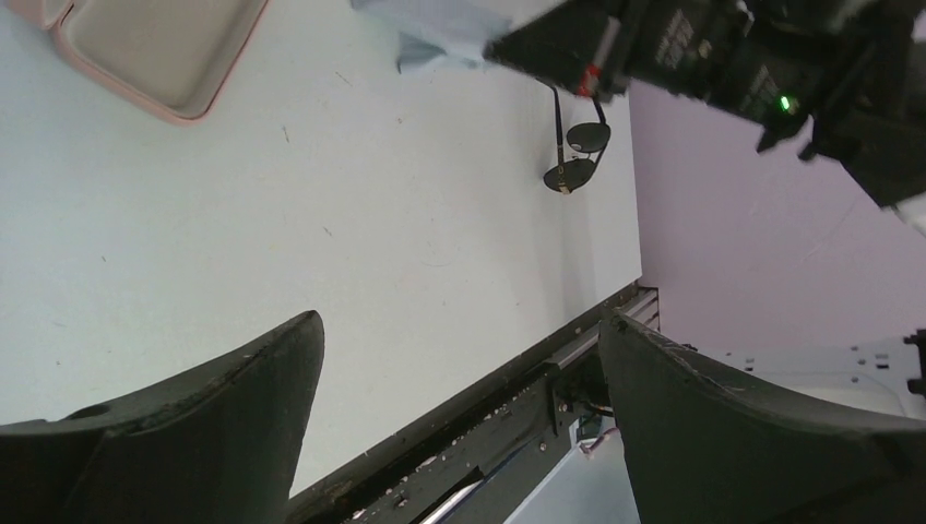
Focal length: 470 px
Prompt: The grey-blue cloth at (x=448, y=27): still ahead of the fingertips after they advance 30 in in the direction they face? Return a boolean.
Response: False

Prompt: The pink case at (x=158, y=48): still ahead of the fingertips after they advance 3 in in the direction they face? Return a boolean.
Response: True

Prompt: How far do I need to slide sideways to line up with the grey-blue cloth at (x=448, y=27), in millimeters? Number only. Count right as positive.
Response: -11

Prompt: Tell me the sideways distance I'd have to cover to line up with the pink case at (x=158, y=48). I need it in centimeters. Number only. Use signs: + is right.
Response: -16.2

